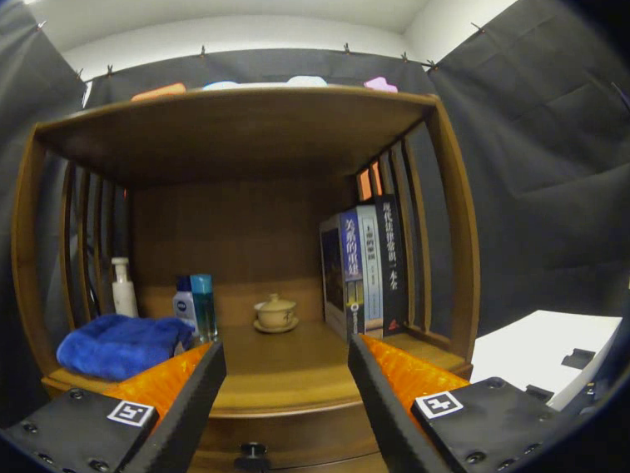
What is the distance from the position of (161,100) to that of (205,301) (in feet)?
1.255

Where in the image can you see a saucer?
(277, 328)

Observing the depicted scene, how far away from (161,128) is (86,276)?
0.296m

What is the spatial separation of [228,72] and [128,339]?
1299 millimetres

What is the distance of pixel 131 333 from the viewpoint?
304 millimetres

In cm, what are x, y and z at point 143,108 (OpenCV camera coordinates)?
(-19.1, -17.0, 23.3)

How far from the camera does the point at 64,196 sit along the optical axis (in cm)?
27.5

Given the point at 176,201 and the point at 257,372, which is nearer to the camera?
the point at 257,372

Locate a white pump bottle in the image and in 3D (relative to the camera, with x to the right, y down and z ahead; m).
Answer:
(122, 288), at (-0.354, 0.115, 0.408)

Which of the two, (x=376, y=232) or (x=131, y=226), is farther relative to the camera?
(x=131, y=226)

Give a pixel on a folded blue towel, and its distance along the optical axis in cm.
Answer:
[121,344], 26.1 cm

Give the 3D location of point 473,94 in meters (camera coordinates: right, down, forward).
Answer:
(0.907, -0.874, 1.112)

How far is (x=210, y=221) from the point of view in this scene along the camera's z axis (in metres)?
0.574

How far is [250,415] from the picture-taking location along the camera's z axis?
212mm

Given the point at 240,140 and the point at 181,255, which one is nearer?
the point at 240,140

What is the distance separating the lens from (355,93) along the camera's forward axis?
278mm

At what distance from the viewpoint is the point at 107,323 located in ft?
1.017

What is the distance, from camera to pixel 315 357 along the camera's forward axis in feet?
1.208

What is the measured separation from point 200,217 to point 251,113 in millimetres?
350

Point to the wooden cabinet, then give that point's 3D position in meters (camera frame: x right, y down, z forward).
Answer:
(243,138), at (-0.103, -0.167, 0.371)

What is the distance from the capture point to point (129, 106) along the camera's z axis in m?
0.223

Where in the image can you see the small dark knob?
(251, 450)
